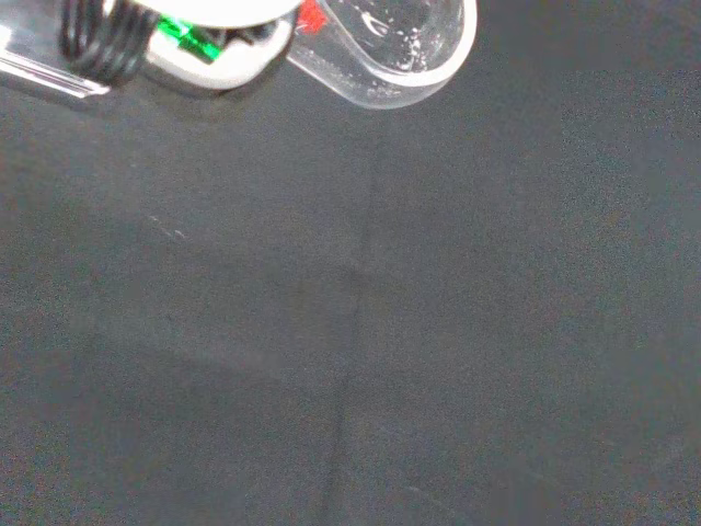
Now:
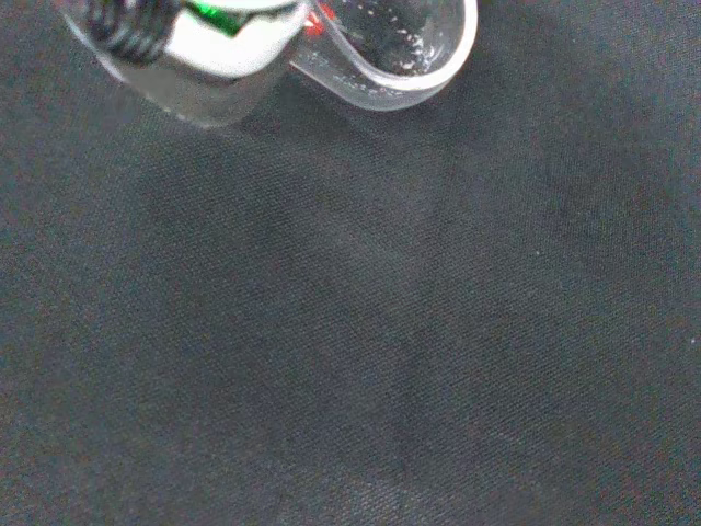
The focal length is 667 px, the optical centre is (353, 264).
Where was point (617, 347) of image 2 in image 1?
[447, 237]
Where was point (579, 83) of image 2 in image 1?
[433, 138]
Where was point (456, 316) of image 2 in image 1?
[385, 220]
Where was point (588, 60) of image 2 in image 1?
[437, 129]
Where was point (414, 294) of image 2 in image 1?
[369, 211]
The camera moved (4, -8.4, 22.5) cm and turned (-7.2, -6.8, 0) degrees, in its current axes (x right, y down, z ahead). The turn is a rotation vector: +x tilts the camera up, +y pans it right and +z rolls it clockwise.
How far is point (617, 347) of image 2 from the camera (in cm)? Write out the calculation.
Match in image 1: (447, 237)
Lens distortion: small
Without the rotation = (447, 237) rotated by (7.2, 6.8, 0) degrees = (531, 150)
Disparity in y = 150 − 347 = -197 px
Pixels from centre = 150 − 264 = -114 px
Depth = (focal length × move down − pixels from centre × move ahead) / disparity = (667 × (-8.4) − (-114) × 22.5) / (-197) = (-5602.8 − (-2565)) / (-197) = -3037.8 / (-197) = 15.4 cm
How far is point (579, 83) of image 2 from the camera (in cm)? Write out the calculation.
Match in image 1: (433, 138)
Lens distortion: small
Without the rotation = (433, 138) rotated by (7.2, 6.8, 0) degrees = (519, 45)
Disparity in x = 519 − 579 = -60 px
Pixels from centre = 519 − 353 = 166 px
Depth = (focal length × move right − pixels from centre × move ahead) / disparity = (667 × 4 − 166 × 22.5) / (-60) = (2668 − 3735) / (-60) = -1067 / (-60) = 17.8 cm
